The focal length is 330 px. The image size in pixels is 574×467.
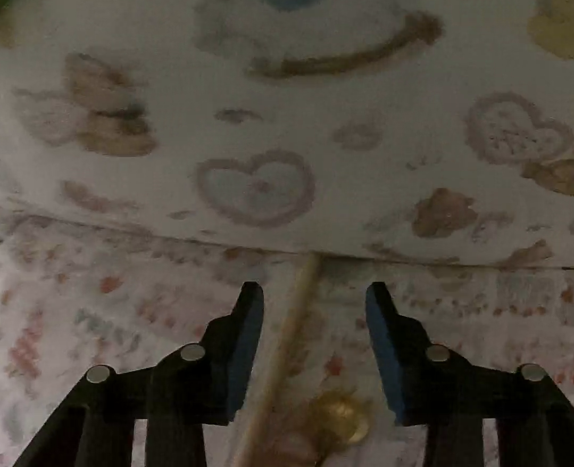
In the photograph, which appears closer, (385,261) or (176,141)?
(176,141)

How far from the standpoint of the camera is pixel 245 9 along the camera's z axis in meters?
0.05

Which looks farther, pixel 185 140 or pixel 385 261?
pixel 385 261

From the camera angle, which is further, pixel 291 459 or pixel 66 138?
pixel 291 459

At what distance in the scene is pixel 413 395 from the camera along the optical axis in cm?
6.3

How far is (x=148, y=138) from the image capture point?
83 millimetres

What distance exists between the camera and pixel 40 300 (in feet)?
0.56

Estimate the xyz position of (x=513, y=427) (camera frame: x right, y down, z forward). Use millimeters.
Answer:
(47, 44, 49)

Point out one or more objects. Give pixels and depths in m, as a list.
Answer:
- wooden chopstick (285, 337): 0.138 m
- raised cloth-covered ledge (315, 86): 0.063 m
- gold spoon (338, 419): 0.115 m

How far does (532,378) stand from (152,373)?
0.301 ft

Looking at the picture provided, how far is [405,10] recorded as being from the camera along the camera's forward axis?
44 millimetres

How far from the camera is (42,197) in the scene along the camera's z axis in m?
0.13

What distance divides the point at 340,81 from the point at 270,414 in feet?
0.41

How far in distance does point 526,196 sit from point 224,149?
0.09m

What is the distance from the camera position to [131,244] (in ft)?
0.58

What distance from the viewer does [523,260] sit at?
4.56 inches

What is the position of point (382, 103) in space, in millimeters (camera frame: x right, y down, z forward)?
(20, -27, 63)

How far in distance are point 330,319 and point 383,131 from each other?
0.307ft
